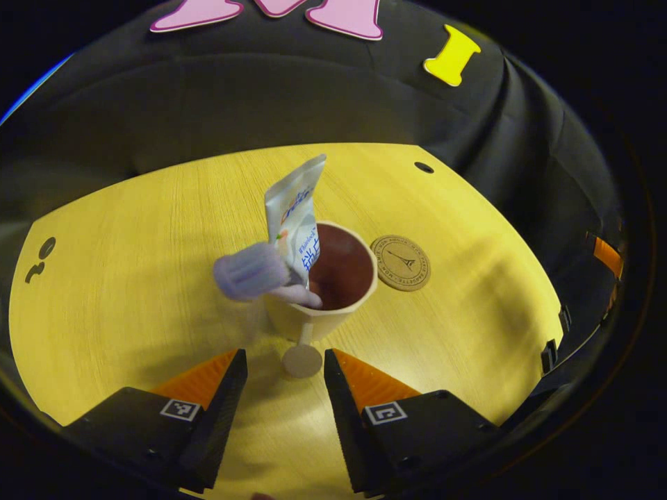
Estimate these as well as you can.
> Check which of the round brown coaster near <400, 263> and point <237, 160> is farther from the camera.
point <237, 160>
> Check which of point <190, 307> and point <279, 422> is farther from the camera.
point <190, 307>
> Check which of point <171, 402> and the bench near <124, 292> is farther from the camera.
bench near <124, 292>
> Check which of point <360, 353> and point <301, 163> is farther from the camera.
point <301, 163>
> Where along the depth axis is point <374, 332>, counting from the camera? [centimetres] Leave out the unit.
21.6
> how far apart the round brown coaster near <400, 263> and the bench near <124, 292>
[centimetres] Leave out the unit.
34.0
